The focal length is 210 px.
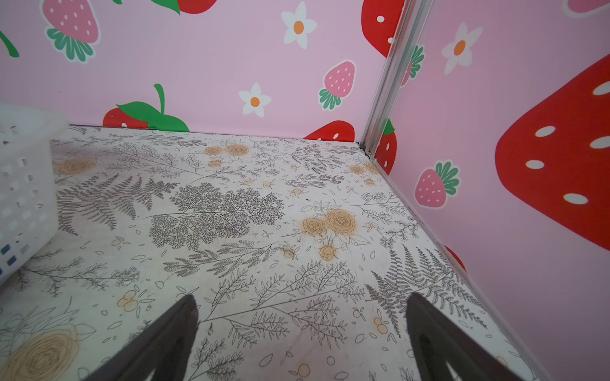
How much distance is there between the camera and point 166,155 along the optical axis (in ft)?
1.12

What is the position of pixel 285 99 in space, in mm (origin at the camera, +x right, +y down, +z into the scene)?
(-35, -169, 446)

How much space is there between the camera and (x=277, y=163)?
0.38 meters

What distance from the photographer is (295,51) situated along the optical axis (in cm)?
40.2

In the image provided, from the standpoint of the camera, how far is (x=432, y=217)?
0.36 metres

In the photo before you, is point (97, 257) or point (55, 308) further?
point (97, 257)

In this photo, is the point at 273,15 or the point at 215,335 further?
the point at 273,15

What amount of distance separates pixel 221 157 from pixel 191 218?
0.13m

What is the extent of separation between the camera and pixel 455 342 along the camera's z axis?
2.61 inches

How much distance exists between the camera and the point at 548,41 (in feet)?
0.72

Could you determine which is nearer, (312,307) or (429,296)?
(312,307)

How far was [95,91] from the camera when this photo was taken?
37.4 centimetres

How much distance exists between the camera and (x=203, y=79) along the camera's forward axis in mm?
398

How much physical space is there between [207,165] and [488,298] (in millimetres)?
421

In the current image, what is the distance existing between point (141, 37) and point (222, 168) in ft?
0.80

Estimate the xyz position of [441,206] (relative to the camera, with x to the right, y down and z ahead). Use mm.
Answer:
(226, 31, 344)

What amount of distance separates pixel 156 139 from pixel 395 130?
1.519ft
